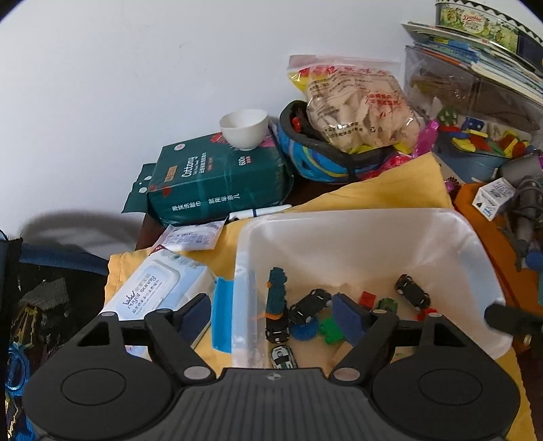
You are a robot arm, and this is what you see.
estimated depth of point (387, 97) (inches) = 15.0
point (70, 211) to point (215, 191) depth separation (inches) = 7.3
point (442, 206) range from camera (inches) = 14.5
